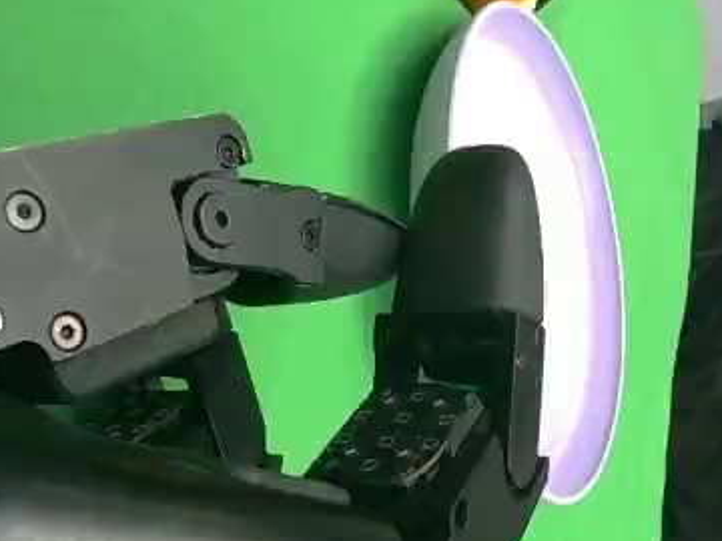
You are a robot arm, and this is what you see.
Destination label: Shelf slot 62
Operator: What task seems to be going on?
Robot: A robotic hand seems to be gripping or handling a white, plate-like dish.
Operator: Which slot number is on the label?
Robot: Slot 62
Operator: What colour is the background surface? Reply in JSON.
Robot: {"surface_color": "green"}
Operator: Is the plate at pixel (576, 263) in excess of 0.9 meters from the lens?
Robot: no
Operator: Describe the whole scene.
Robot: A dark robotic hand with jointed fingers and visible screws reaches in from the left and bottom. Its fingers are at a white, shallow dish with a purplish tint on its inner side. Behind them is a bright green surface, with a dark area along the right edge.
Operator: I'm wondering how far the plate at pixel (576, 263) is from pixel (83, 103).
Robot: ~0.294 meters
